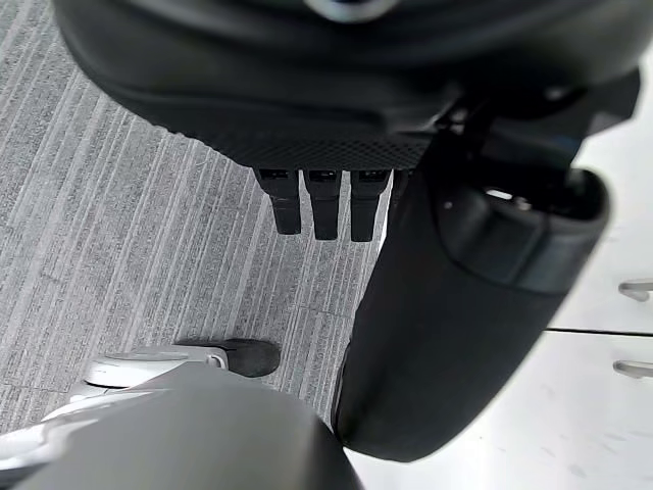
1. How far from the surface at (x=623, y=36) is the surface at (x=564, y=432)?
about 340 millimeters
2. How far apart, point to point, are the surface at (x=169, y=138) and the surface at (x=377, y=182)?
about 620 millimeters
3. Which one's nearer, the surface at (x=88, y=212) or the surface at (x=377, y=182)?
the surface at (x=377, y=182)
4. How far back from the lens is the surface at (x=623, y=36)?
about 39 millimeters
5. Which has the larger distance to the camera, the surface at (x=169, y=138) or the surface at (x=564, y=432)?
the surface at (x=169, y=138)
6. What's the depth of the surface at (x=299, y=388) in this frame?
about 608 millimeters
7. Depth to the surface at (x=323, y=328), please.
about 645 millimeters
